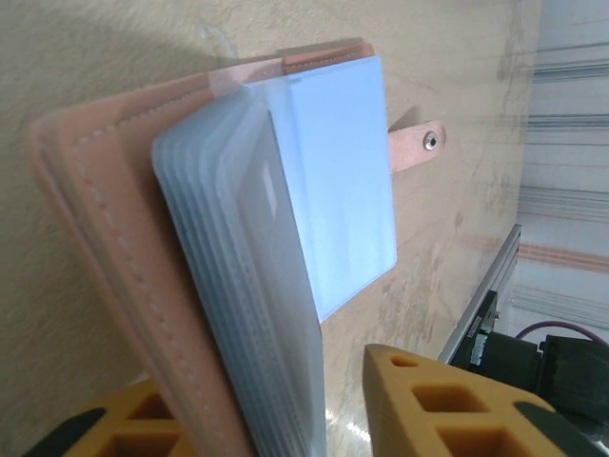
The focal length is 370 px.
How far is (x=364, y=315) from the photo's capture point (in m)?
0.20

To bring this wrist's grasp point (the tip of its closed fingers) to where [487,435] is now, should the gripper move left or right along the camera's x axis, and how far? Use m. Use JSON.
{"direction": "right", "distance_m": 0.029}

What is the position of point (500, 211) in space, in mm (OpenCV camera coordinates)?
(255, -18, 472)

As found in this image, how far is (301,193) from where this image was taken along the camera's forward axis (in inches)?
4.94

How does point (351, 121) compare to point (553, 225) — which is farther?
point (553, 225)

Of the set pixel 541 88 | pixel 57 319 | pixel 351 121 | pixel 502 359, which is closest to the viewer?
pixel 57 319

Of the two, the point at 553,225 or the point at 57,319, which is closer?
the point at 57,319

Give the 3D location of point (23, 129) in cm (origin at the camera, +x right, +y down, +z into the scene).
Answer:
(-5.2, -1.8, 6.9)

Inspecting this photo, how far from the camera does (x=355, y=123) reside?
0.14 metres

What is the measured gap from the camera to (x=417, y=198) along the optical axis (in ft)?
0.77

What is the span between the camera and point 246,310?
0.05m

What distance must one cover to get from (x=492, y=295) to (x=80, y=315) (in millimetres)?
514

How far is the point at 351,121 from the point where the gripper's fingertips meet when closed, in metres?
0.09

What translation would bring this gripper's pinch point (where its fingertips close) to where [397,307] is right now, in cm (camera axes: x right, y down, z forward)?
(6.1, 1.7, 14.3)

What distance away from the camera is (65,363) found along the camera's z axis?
82mm

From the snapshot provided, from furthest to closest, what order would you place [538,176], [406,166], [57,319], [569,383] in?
[538,176], [569,383], [406,166], [57,319]

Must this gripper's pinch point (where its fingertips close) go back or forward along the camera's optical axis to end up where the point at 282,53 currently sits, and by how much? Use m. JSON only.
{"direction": "forward", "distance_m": 0.026}

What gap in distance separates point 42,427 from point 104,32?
0.09m

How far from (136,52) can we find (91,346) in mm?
68

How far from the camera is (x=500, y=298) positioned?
587 millimetres

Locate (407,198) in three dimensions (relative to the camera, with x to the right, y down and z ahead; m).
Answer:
(0.064, -0.017, 0.223)

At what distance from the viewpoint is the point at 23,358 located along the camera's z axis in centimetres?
7.5

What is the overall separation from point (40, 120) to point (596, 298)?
31.45 inches

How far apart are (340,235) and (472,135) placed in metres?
0.23

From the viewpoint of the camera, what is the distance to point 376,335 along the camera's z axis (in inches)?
8.59

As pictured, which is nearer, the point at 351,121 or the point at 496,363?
the point at 351,121

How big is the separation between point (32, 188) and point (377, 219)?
0.13 metres
